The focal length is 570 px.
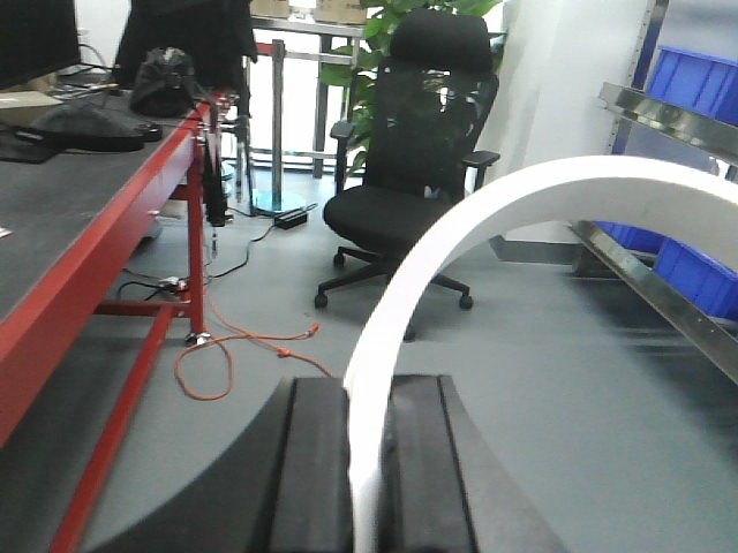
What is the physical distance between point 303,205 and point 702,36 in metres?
1.82

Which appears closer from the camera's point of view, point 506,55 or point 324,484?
point 324,484

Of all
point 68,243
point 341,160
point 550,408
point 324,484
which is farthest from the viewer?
point 341,160

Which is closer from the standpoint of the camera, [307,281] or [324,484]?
[324,484]

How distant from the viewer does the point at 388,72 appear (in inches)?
87.30

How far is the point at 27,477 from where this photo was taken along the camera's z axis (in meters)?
1.37

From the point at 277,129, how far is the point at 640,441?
1.90 metres

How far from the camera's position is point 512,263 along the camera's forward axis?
2.67 m

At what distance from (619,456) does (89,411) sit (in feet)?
4.86

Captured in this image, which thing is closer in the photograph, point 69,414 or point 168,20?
point 69,414

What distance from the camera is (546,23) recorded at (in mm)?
2278

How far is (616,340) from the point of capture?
2170 millimetres

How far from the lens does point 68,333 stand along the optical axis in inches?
29.65

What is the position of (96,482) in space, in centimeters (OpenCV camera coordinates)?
(-55.3, 49.3, 123.6)

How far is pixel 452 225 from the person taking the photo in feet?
0.40

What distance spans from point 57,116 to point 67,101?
25.2 centimetres

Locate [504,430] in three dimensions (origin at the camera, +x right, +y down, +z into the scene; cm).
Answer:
(43.6, 52.0, 167.4)

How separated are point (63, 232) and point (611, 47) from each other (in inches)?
82.88

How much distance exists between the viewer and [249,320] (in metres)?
2.02

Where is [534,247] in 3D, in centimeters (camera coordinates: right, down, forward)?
(83.9, -2.4, 267.7)

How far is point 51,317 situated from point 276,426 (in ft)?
2.38

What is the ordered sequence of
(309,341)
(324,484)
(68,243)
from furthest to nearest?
1. (309,341)
2. (68,243)
3. (324,484)

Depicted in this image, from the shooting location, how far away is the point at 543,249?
2678 mm
